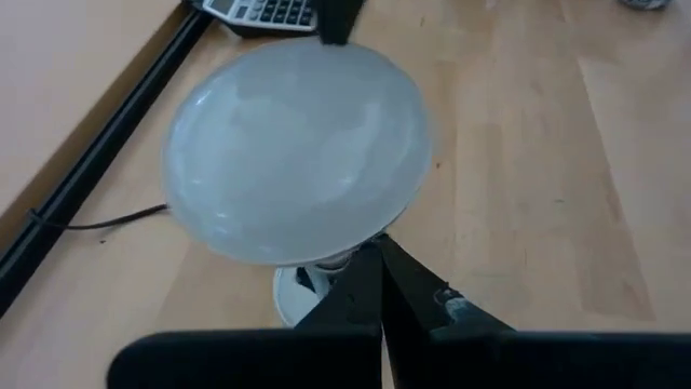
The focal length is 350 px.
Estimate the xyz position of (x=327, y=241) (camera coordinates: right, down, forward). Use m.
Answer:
(-0.006, 0.013, 0.103)

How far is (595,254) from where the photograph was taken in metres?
0.259

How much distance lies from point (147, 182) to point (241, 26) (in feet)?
0.777

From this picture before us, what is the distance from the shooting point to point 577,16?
428mm

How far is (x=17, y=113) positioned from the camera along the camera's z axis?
0.406m

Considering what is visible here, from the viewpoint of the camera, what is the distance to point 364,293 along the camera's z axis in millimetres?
72

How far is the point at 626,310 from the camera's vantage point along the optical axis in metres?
0.236

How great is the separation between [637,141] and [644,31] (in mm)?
183

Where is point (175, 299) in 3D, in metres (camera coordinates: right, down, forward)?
(-0.132, 0.078, 0.266)

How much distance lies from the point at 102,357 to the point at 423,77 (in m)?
0.385

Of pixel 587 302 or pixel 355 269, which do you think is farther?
pixel 587 302

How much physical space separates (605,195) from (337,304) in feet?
1.010

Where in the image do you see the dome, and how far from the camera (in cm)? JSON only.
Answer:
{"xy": [297, 151], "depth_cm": 11.3}

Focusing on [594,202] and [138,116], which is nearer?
[594,202]

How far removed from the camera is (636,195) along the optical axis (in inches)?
11.17

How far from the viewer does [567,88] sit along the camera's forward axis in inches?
14.18

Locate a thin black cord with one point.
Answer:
(108, 224)

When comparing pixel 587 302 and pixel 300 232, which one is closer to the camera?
pixel 300 232

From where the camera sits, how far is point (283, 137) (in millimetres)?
115
